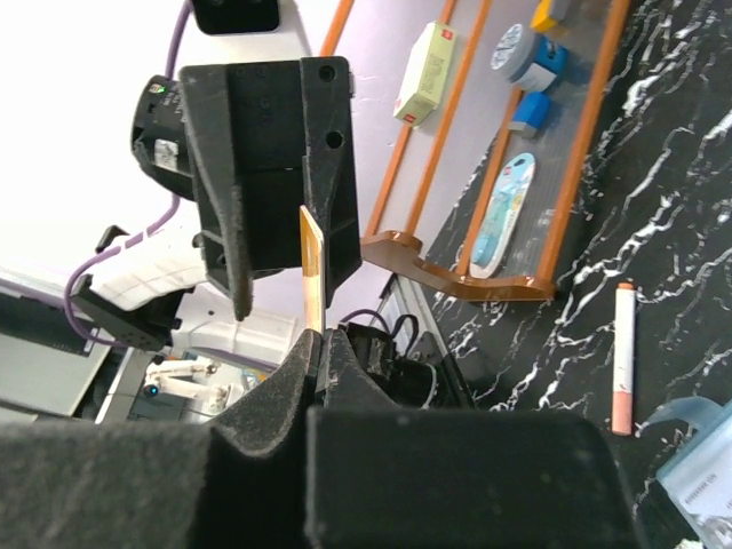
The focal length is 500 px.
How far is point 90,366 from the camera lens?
3120 millimetres

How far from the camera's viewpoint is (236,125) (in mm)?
227

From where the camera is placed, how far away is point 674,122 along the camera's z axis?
17.53 inches

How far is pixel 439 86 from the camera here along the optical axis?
56.8cm

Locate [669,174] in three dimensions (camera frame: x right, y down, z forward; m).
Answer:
(0.257, -0.085, 0.427)

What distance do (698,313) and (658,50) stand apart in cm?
29.3

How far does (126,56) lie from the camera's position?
27.94 inches

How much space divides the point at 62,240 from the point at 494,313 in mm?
716

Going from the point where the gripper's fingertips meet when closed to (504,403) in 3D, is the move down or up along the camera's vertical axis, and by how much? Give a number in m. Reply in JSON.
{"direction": "down", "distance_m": 0.113}

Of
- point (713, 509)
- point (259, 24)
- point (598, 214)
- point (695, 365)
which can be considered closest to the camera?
point (259, 24)

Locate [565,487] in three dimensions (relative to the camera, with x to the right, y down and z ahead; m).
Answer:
(0.012, 0.013, 0.031)

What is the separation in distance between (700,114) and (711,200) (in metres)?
0.089

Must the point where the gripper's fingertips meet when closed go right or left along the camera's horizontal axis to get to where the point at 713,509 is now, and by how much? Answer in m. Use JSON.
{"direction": "right", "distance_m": 0.214}

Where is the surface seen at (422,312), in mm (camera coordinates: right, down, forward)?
(87, 60, 775)

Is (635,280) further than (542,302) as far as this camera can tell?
No

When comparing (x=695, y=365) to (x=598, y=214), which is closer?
(x=695, y=365)

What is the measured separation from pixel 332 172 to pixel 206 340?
0.395 meters

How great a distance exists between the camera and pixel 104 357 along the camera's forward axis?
3.137 metres

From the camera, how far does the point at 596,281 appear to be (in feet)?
1.503

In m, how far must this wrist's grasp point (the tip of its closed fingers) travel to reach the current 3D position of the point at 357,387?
0.056

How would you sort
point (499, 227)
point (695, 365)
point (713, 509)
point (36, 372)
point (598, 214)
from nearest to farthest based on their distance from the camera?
point (713, 509), point (695, 365), point (598, 214), point (499, 227), point (36, 372)

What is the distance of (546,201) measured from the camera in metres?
0.551

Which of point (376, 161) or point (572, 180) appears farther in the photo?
point (376, 161)

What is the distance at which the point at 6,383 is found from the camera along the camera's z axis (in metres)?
2.900

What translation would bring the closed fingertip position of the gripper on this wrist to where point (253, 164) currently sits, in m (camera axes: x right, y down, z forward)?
(-0.041, -0.072, 0.088)

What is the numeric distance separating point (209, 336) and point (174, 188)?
0.806ft

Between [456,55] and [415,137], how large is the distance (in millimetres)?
104
